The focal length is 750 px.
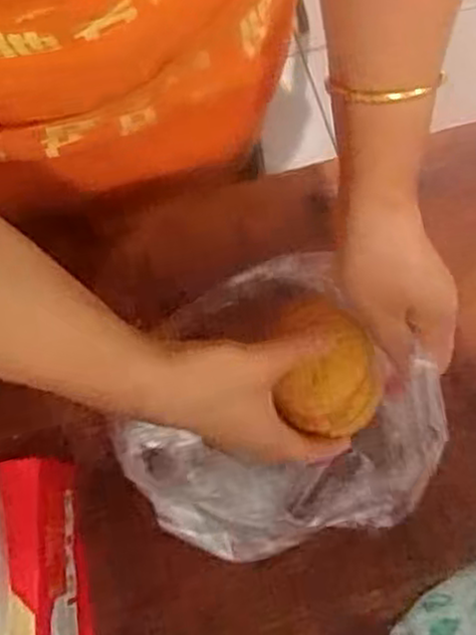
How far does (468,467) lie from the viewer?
0.538m

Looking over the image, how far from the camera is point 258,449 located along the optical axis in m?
0.472

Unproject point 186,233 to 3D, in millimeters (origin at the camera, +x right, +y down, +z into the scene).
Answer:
(-40, -69, 591)

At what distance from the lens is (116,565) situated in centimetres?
52.9

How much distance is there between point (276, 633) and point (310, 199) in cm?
30.8

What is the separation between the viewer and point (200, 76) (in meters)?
0.482

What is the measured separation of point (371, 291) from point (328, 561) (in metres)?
0.209

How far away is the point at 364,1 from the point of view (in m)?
0.363

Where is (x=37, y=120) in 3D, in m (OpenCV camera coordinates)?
(-0.116, -0.117, 0.432)

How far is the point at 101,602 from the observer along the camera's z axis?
1.711 ft

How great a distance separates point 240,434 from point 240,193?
0.223 metres

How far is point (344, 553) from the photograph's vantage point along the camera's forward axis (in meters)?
0.537

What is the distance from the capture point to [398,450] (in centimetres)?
51.7

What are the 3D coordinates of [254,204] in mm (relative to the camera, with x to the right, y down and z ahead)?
(14, -93, 597)

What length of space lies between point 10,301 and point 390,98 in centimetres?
21.7

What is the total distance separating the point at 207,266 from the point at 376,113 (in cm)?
22.5

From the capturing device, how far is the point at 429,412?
451 mm
